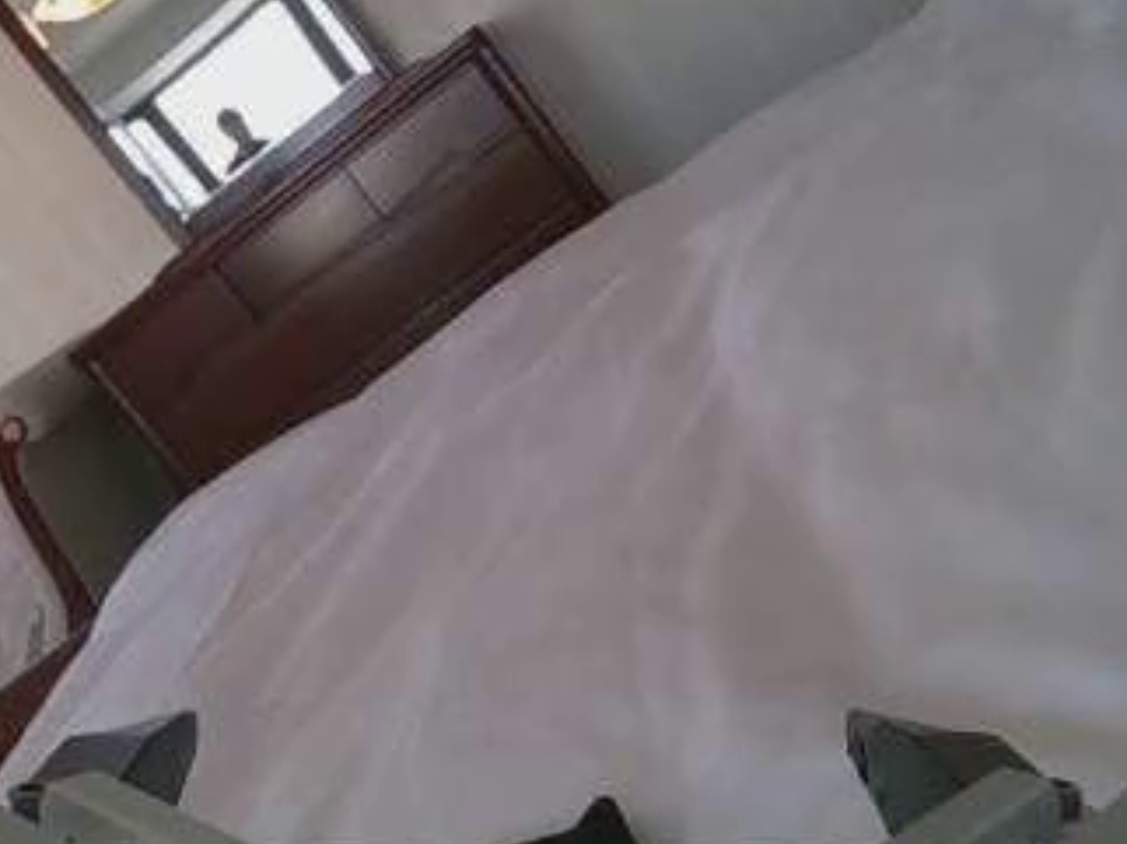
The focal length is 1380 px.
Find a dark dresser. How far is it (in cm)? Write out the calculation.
Pixel: (449, 176)
Edge pixels: (130, 416), (541, 112)
Size in the image = √((541 - 130)² + (416 - 112)²) = 511 px
Physical size ≈ 112.7 cm
Distance = focal length · physical size / size in the image = 1380 · 112.7 / 511 = 304.4 cm
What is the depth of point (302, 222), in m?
2.937
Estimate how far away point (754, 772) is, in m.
0.387
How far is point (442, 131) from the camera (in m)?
2.863
